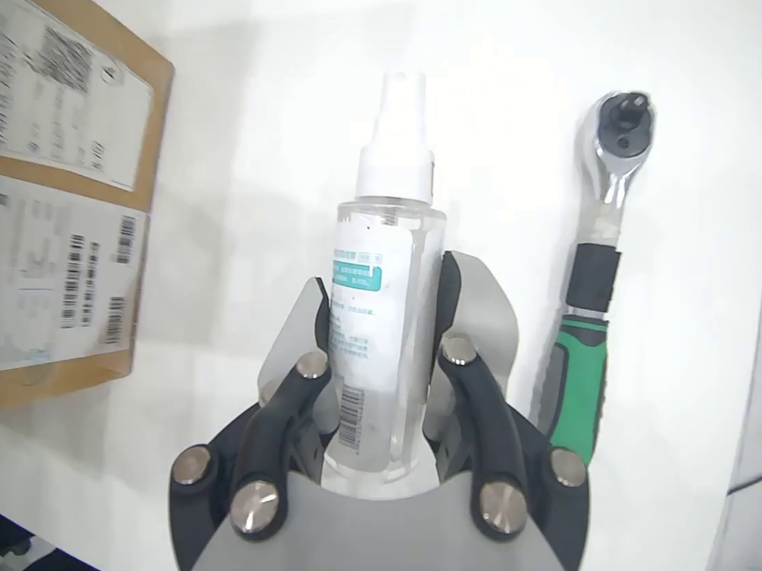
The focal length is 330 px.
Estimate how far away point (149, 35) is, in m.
0.25
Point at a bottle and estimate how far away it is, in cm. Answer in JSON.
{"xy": [390, 233], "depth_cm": 9.3}
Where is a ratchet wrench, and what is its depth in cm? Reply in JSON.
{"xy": [616, 132], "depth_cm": 16.9}
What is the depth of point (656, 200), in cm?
18.1
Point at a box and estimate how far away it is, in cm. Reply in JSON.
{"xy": [65, 97], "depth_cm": 17.5}
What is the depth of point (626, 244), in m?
0.18
